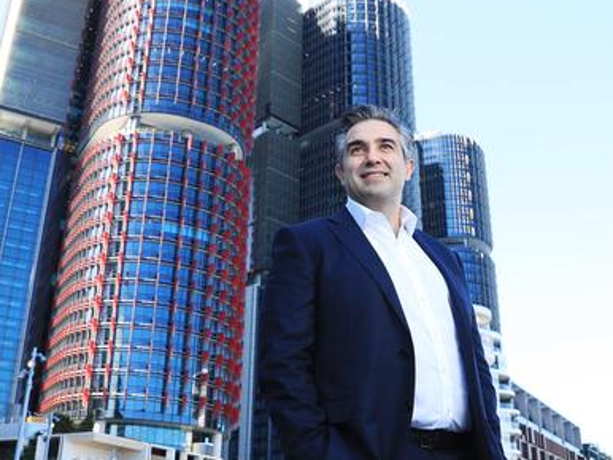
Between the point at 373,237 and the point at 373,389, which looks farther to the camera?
the point at 373,237

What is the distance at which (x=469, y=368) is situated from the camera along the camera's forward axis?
4253 mm

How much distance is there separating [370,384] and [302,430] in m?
0.43

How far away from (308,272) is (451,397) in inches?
40.0

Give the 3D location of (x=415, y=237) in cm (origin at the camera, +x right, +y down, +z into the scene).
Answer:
(70, 4, 494)

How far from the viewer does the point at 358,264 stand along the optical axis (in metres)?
4.36

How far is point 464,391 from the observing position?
4.19 meters

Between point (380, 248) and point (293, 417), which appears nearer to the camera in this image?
point (293, 417)

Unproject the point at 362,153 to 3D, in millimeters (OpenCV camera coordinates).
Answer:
(356, -494, 4807)

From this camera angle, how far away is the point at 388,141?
4.78 meters

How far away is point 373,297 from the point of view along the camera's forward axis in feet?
13.8

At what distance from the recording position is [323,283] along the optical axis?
4329 mm

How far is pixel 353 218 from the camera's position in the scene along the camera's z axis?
4.75 m

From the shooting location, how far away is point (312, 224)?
15.4 ft

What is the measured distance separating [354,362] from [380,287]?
1.55 ft

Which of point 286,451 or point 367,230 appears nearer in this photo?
point 286,451

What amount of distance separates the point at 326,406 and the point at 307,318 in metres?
0.50

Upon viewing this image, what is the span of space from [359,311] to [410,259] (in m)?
0.62

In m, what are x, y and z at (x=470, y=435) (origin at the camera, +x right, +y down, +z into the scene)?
(0.85, 1.07, 4.07)

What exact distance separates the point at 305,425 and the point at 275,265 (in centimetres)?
109

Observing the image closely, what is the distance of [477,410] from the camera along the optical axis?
407cm
